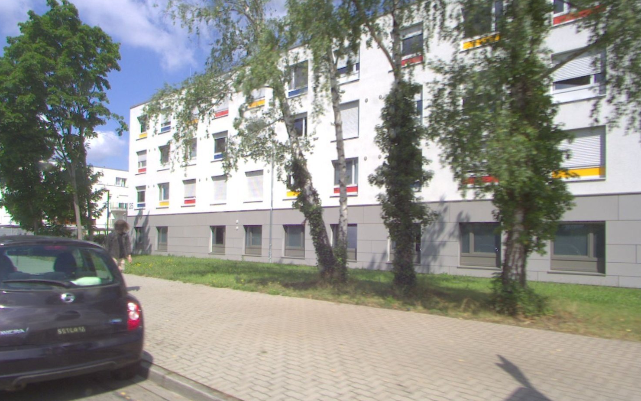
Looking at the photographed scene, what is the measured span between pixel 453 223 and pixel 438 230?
2.33 ft

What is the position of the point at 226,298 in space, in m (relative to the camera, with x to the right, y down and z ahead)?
(-2.15, 2.14, 9.47)

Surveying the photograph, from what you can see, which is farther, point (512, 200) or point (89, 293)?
point (512, 200)

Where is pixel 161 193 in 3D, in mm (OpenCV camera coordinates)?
(-12580, -521, 33280)

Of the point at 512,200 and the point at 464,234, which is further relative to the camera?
the point at 464,234

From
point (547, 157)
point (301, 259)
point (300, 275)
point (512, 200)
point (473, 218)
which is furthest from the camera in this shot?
point (301, 259)

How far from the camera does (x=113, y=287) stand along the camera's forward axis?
14.0 feet

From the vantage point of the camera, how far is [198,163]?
2998cm

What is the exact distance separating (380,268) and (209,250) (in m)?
13.4

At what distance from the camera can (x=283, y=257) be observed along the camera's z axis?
79.4ft

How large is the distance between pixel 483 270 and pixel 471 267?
531 millimetres

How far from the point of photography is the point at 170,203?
31921 mm

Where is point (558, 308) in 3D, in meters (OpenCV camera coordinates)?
(4.57, 2.01, 8.24)

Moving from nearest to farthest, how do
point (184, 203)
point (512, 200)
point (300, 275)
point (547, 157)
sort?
point (547, 157), point (512, 200), point (300, 275), point (184, 203)

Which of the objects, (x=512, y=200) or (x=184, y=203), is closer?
(x=512, y=200)

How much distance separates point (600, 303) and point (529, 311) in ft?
12.9

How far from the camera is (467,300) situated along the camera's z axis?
9049mm

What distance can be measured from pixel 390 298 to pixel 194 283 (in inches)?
229

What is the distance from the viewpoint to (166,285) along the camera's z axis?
38.8 feet

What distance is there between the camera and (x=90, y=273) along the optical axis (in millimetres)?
5155

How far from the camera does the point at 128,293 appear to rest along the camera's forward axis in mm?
4314

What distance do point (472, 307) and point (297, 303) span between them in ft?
11.5

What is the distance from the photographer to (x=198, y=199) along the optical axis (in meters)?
29.7
